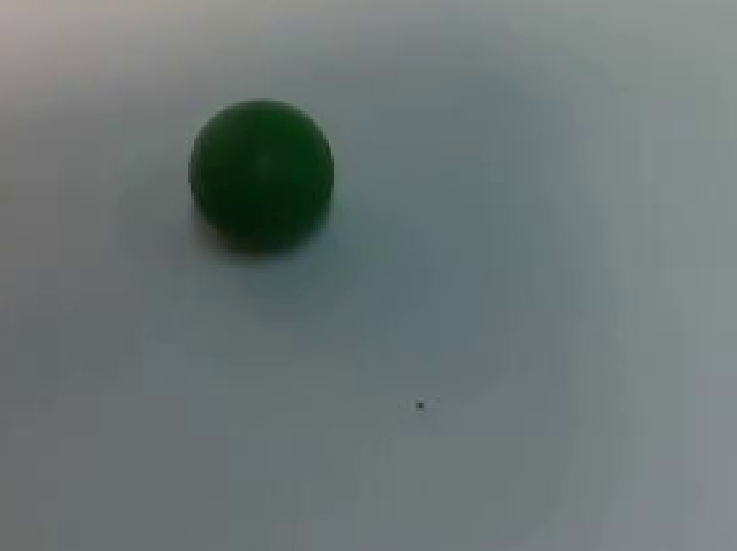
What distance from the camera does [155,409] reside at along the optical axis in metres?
0.466

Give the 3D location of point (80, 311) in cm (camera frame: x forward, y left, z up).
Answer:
(49.2, 8.5, -1.0)

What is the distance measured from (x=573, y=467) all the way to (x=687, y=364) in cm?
4.7

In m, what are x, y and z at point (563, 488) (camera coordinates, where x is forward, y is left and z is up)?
(0.434, -0.052, -0.057)

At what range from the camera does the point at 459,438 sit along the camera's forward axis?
0.448 m

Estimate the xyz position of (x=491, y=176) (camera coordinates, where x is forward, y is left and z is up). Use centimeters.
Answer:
(50.8, -3.9, 3.1)

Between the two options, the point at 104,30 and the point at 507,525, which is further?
the point at 104,30

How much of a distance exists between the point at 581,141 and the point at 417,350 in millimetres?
96

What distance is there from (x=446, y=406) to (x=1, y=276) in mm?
146

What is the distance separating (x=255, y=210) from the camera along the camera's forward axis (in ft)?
1.563

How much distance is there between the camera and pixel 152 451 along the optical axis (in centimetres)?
45.7

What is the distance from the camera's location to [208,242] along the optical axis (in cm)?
50.3

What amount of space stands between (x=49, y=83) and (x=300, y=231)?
121mm

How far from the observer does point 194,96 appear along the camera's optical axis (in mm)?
545

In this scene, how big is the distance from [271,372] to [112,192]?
0.301 feet

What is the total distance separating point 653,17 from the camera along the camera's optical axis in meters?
0.546

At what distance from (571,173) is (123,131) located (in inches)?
5.84

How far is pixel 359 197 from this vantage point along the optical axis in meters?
0.508

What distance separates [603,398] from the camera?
450 millimetres
